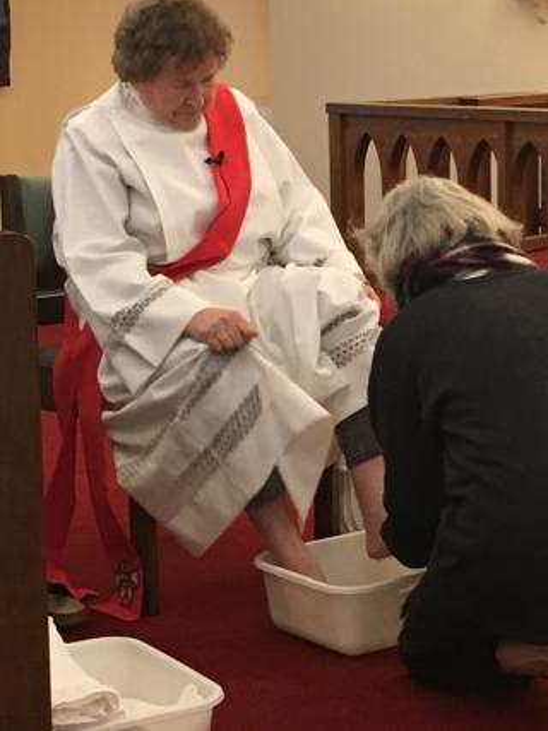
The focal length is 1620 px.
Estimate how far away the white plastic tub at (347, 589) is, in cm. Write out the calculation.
Edge pixels: (260, 572), (422, 572)
Actual size ≈ 34.1 cm
Size in the image = 422 - 260 = 162 px
Depth = focal length · actual size / size in the image = 1620 · 34.1 / 162 = 341.0 cm
